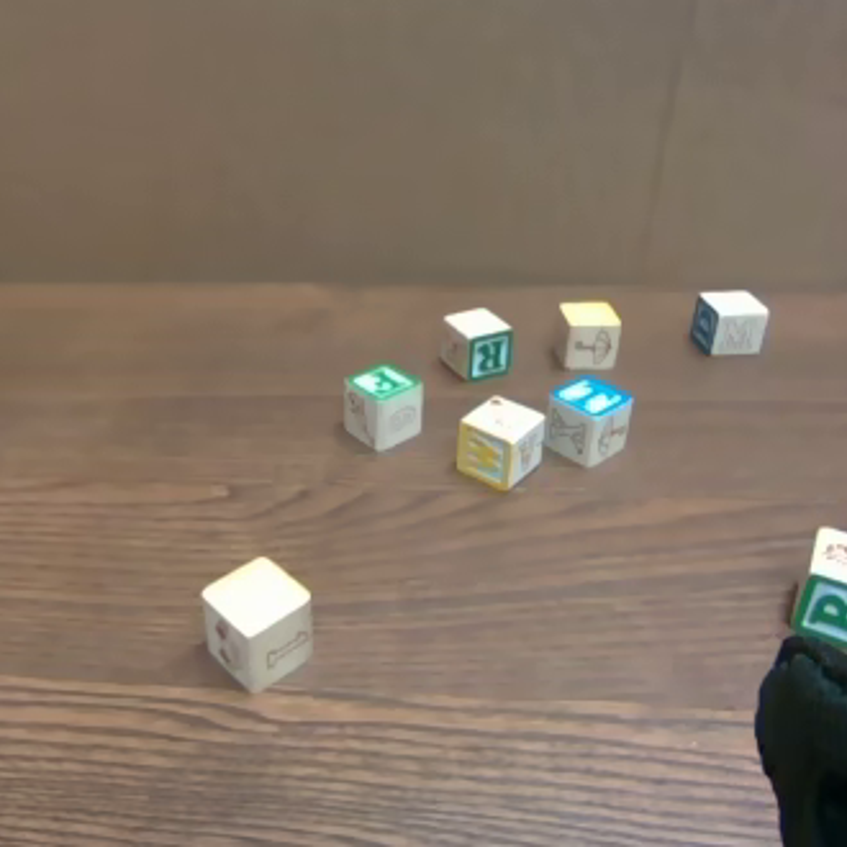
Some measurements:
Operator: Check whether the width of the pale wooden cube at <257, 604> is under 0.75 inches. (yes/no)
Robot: No
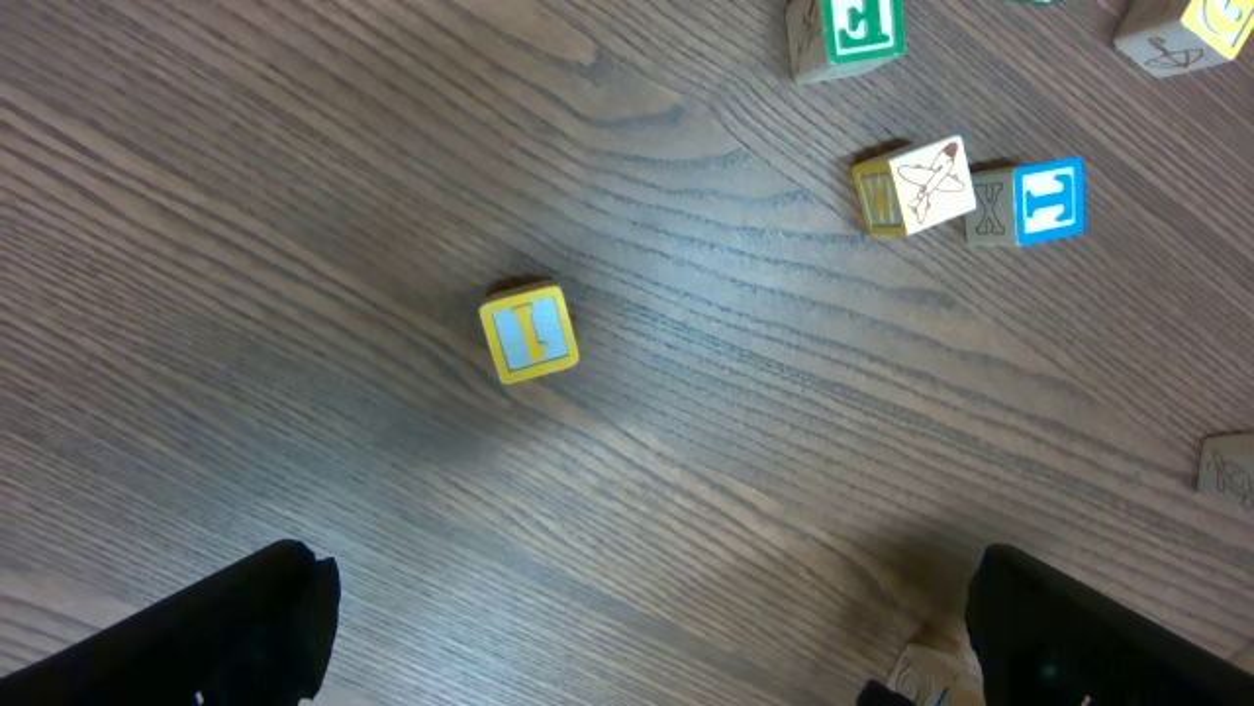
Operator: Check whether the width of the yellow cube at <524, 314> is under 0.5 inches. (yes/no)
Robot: No
